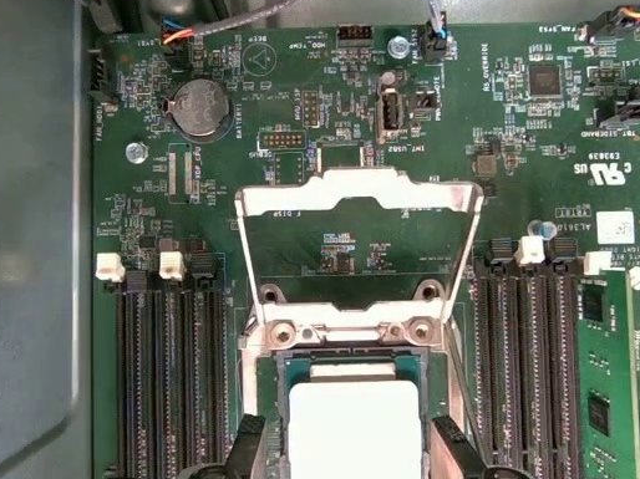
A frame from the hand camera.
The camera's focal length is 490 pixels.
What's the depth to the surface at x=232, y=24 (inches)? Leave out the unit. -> 6.2
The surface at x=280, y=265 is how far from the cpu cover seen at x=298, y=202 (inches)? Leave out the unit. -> 0.9
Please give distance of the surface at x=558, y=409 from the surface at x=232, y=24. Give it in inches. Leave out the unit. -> 6.6
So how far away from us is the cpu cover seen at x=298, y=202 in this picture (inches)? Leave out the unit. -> 6.6
